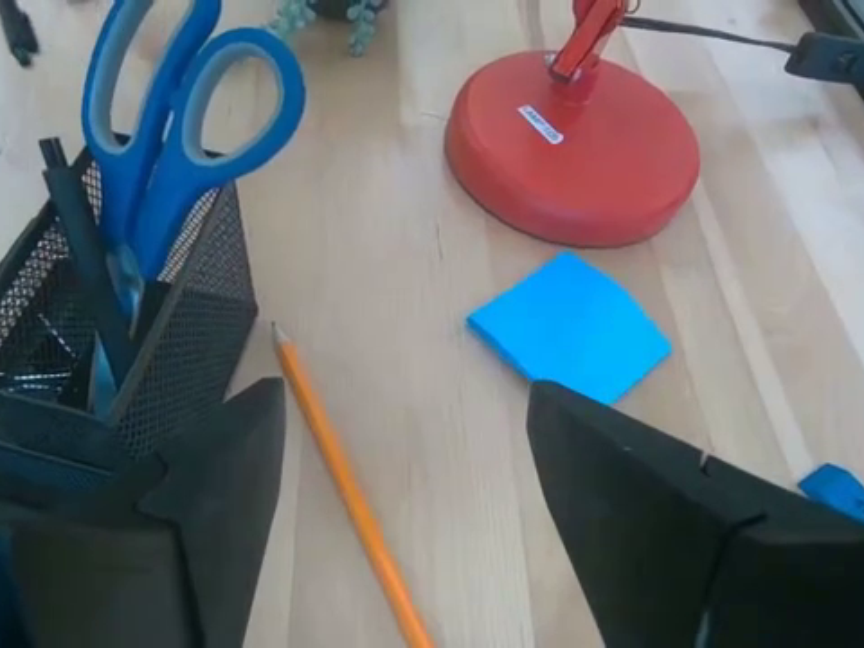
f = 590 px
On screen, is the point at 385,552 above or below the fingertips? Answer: below
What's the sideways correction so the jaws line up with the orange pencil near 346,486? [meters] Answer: left 0.013
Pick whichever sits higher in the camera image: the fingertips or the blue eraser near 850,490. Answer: the fingertips
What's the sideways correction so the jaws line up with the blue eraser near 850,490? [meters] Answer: right 0.209
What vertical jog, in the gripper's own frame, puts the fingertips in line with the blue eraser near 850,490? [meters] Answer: down 0.103
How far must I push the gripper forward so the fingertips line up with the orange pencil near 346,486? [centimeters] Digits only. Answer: 11.0
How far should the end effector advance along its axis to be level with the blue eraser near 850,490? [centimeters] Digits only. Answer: 11.8
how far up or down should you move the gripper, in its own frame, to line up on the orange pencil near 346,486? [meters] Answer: down 0.094
